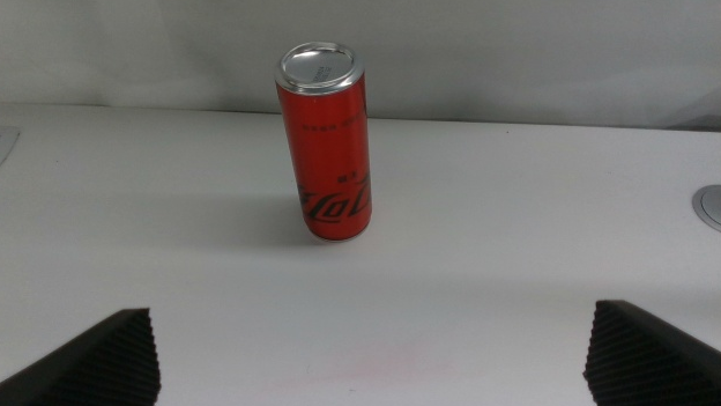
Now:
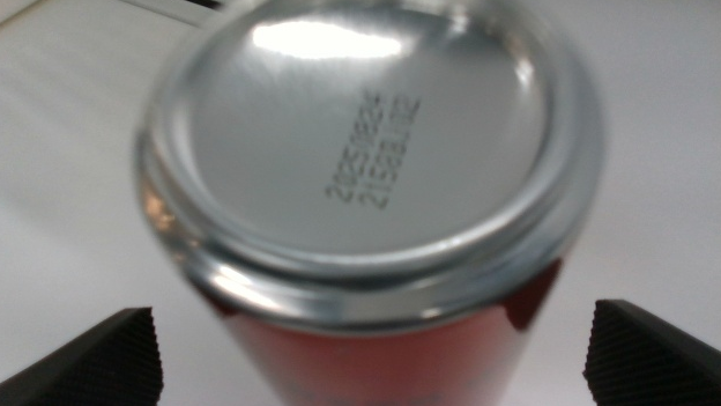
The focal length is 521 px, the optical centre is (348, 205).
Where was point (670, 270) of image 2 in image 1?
[168, 272]
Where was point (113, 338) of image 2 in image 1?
on the gripper
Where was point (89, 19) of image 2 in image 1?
out of view
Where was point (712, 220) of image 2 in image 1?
[193, 242]
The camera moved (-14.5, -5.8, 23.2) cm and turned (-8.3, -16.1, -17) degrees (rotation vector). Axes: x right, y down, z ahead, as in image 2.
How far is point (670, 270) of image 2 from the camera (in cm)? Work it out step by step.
Same point in image 1: (168, 272)
Lens distortion: small
With the camera's turn undone = (168, 272) rotated by (8.3, 16.1, 17) degrees = (319, 164)
Parallax in x = 319 - 670 = -351 px
Pixels from centre = 319 - 348 = -29 px
Depth = (focal length * move right - pixels from centre * move ahead) / parallax = (521 * (-14.5) - (-29) * 23.2) / (-351) = (-7554.5 - (-672.8)) / (-351) = -6881.7 / (-351) = 19.6 cm
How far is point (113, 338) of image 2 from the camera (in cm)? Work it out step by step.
Same point in image 1: it moves with the camera, so can't triangulate
Estimated depth: about 10.1 cm
